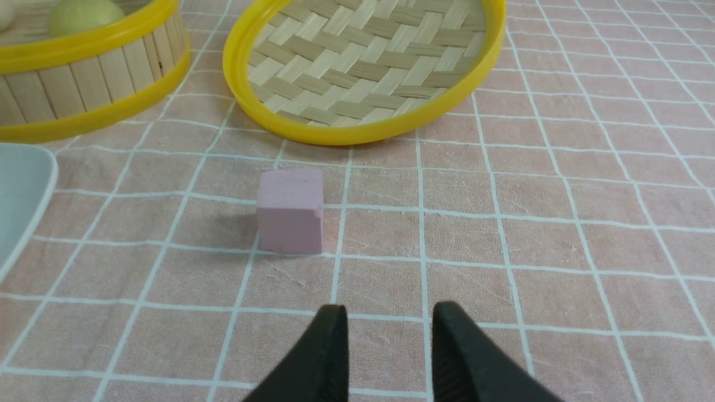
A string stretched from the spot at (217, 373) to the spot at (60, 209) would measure 0.158m.
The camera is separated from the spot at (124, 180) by 0.329m.
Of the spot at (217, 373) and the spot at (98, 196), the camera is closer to the spot at (217, 373).
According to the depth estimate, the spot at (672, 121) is 0.414m from the camera.
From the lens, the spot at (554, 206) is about 0.327m away.
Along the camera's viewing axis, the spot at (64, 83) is 0.341m out.
